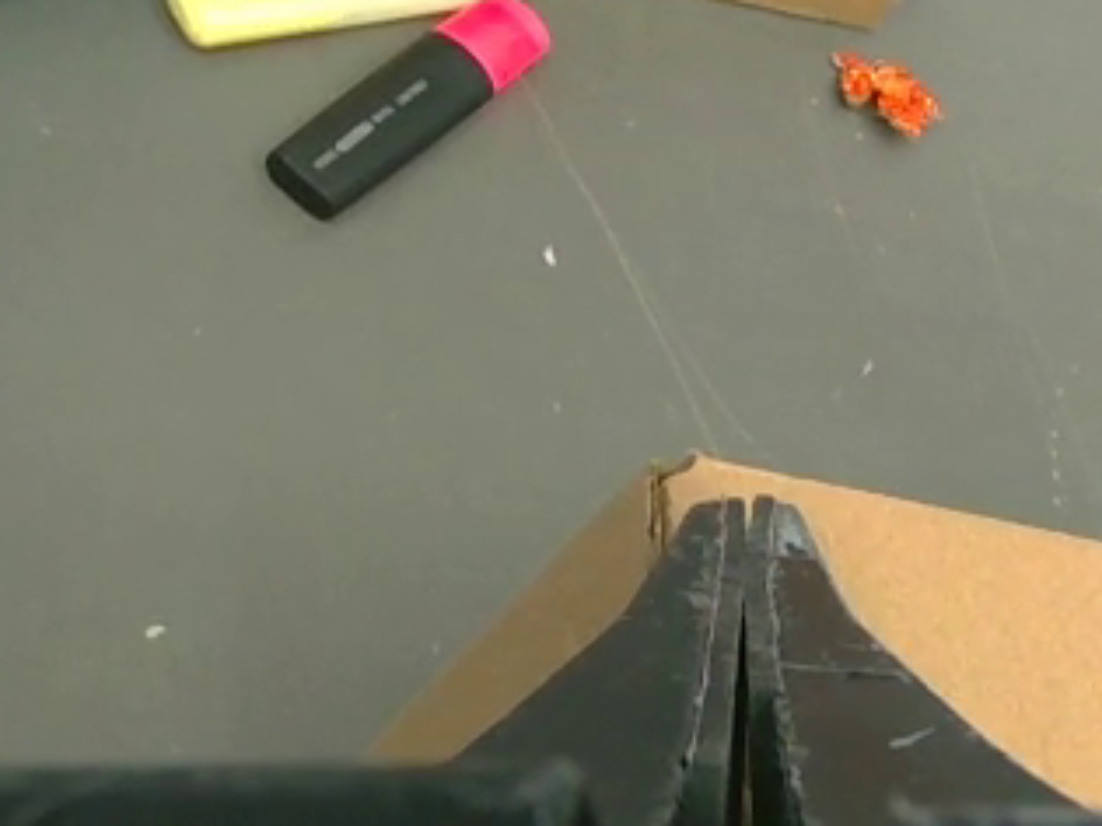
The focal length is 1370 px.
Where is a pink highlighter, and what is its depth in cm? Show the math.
Location: (488, 43)
Edge pixels: (383, 68), (435, 138)
Apparent size = √((435 - 383)² + (138 - 68)²) = 87 px
Actual size ≈ 2.5 cm
Depth = focal length · actual size / apparent size = 1370 · 2.5 / 87 = 39.4 cm
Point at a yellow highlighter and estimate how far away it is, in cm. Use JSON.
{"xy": [232, 1], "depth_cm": 37.7}
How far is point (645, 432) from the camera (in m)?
0.393
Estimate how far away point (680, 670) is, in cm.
9.7
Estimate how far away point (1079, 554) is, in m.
0.185
